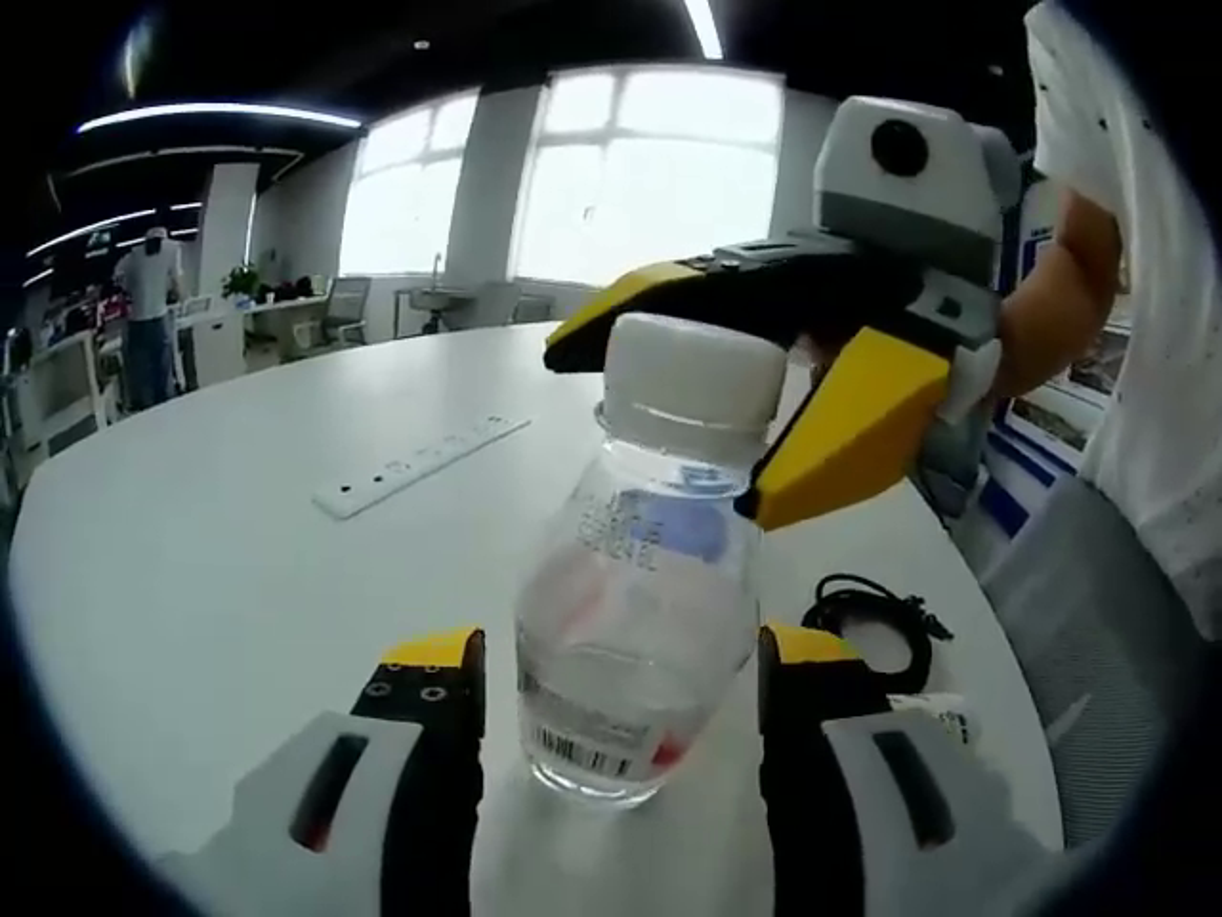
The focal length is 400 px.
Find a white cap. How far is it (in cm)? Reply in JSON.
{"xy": [692, 367], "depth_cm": 5.9}
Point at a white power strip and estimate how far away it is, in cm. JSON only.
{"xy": [421, 467], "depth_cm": 35.1}
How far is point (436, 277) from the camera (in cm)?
281.8
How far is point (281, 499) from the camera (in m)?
0.249
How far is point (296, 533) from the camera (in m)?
0.222
